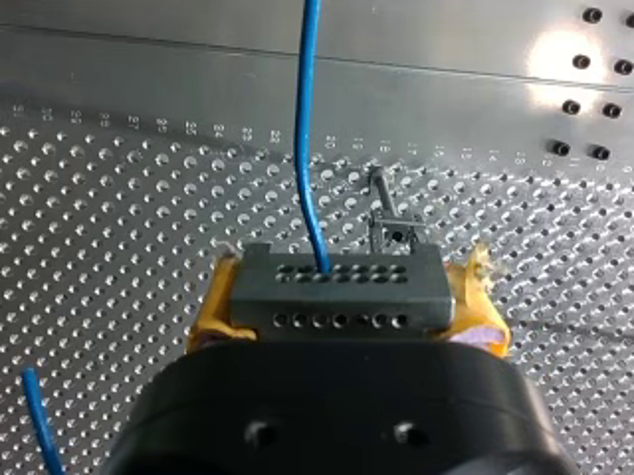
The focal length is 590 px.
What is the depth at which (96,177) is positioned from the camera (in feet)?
1.45

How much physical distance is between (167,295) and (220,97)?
16.2 cm

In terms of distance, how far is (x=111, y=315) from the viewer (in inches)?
18.99

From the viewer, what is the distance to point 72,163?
43.9cm

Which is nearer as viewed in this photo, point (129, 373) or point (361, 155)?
point (361, 155)

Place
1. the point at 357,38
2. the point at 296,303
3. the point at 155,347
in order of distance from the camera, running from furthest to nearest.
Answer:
the point at 155,347
the point at 357,38
the point at 296,303

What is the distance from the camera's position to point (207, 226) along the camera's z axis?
45.7 cm

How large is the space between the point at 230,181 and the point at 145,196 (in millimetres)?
64

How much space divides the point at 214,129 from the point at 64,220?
0.444 feet

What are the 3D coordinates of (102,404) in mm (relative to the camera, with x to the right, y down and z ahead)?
(-183, 143, 515)

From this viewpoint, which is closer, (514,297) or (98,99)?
(98,99)

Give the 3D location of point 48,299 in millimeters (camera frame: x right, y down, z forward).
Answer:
(-212, 49, 479)

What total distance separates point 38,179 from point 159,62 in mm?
126

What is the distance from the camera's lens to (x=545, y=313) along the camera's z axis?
1.566ft

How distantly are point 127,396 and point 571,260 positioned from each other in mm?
382

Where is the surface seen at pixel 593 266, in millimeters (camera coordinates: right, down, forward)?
(218, 23, 462)

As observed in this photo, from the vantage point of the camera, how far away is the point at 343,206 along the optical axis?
446 millimetres

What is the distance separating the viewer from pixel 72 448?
0.53m

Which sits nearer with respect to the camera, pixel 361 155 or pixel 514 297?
pixel 361 155

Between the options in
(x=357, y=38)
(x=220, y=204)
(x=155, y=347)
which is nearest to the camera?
(x=357, y=38)

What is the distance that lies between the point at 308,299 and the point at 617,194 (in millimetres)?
400

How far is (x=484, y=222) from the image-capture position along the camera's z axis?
17.71 inches

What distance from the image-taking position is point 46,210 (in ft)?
1.48
